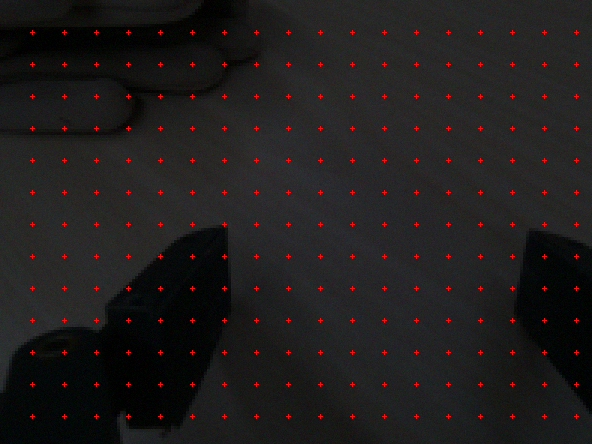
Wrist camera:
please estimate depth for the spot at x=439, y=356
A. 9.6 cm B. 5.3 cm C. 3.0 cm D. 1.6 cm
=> A.
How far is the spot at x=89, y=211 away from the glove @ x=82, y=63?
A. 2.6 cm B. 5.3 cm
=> B.
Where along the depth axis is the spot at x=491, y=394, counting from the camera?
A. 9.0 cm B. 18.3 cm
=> A.
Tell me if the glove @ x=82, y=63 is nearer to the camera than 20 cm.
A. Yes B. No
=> A.
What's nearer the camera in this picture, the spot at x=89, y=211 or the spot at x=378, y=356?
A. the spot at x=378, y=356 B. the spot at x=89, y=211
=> A.
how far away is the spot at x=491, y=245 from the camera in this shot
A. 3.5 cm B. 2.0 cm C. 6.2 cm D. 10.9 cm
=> D.
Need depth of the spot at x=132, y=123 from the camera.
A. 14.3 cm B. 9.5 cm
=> A.
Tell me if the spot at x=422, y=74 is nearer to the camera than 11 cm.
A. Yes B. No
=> B.
